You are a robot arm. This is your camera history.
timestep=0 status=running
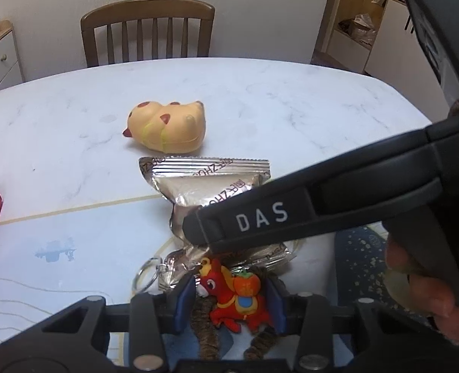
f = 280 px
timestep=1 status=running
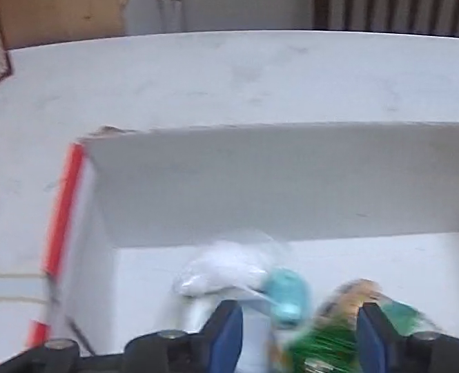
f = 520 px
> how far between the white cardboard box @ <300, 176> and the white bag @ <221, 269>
around 0.075 m
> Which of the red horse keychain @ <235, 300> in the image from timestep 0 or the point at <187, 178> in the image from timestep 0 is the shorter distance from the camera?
the red horse keychain @ <235, 300> in the image from timestep 0
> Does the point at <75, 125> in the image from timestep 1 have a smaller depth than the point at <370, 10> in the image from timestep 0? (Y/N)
Y
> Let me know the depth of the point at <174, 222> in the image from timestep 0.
around 0.170 m
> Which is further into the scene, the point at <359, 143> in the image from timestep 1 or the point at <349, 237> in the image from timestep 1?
the point at <349, 237> in the image from timestep 1
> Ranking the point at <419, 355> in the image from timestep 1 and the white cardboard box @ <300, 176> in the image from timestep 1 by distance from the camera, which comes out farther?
the white cardboard box @ <300, 176> in the image from timestep 1
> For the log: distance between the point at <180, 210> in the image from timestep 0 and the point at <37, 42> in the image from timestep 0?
around 1.043 m
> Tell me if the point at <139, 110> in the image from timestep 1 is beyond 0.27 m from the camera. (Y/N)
Y
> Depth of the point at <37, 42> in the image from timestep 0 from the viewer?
around 0.748 m
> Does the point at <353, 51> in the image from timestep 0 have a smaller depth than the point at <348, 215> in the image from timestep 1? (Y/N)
N
